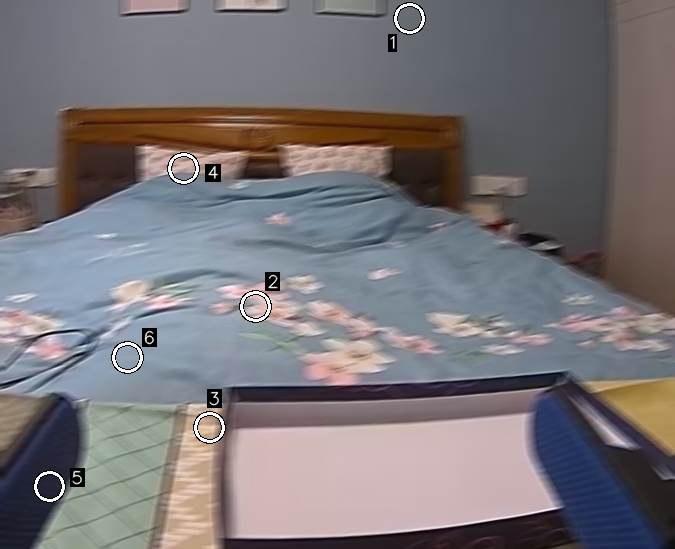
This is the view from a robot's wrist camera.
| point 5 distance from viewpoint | 8.7 cm |
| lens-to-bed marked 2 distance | 85.1 cm |
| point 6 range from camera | 65.1 cm |
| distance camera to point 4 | 217.1 cm |
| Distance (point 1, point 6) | 220.2 cm |
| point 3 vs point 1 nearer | point 3 |
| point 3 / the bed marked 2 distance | 43.8 cm |
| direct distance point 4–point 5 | 221.0 cm |
